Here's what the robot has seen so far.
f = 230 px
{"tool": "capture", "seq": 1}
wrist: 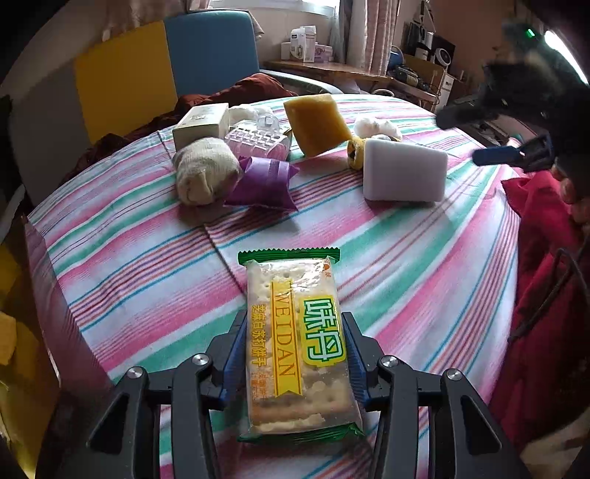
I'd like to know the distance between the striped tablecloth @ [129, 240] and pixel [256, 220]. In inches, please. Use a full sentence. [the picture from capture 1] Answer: Taking depth into account, the striped tablecloth @ [129, 240] and pixel [256, 220] are 4.5 inches apart.
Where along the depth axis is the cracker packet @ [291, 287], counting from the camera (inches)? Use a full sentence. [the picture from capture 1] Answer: Looking through the camera, the cracker packet @ [291, 287] is about 4.6 inches away.
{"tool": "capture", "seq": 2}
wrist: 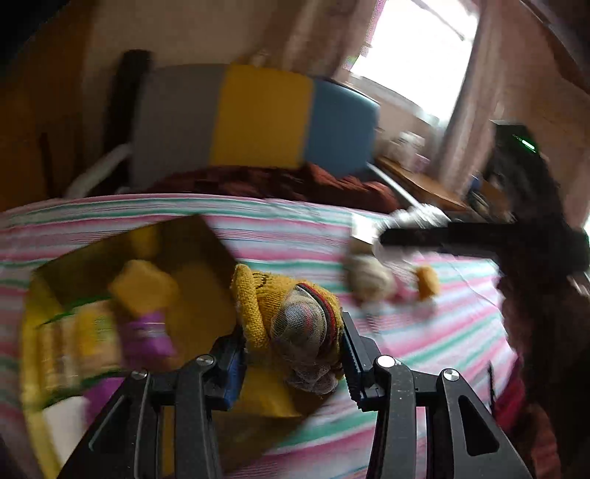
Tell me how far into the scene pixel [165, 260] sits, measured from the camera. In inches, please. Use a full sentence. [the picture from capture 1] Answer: Pixel [165, 260] appears at a camera distance of 5.9 inches.
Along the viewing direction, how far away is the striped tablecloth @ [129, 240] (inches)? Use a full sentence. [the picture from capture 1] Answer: The photo places the striped tablecloth @ [129, 240] at a depth of 6.3 inches.
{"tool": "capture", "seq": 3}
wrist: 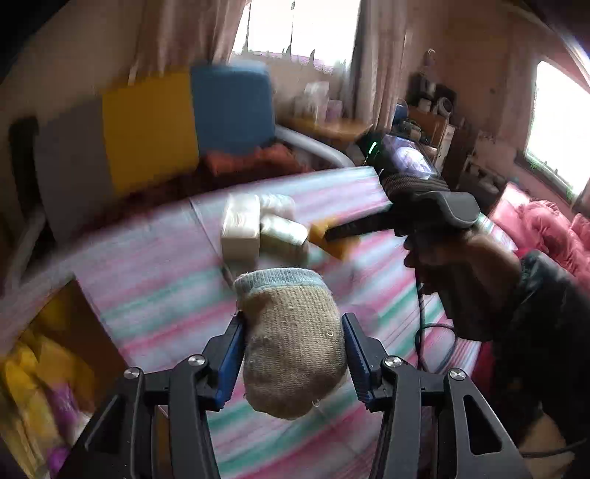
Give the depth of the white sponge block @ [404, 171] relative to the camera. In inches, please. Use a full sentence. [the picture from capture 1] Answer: The white sponge block @ [404, 171] has a depth from the camera of 7.2 inches.
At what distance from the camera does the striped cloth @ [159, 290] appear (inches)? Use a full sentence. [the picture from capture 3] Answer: The depth of the striped cloth @ [159, 290] is 10.6 inches.
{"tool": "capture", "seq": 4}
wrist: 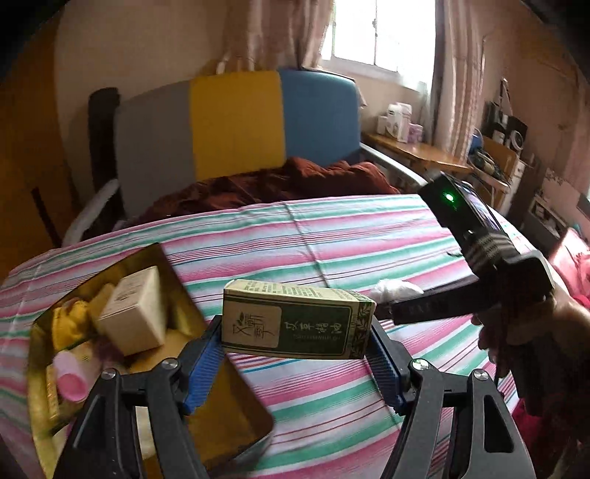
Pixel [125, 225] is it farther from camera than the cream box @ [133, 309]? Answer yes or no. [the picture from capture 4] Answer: Yes
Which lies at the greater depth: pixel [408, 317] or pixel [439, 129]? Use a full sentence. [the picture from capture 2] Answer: Depth comparison of pixel [408, 317] and pixel [439, 129]: the farther is pixel [439, 129].
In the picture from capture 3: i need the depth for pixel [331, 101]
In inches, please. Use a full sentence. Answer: Pixel [331, 101] appears at a camera distance of 50.5 inches.
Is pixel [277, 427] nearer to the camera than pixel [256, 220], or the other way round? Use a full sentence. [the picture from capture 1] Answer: Of pixel [256, 220] and pixel [277, 427], nearest the camera position is pixel [277, 427].
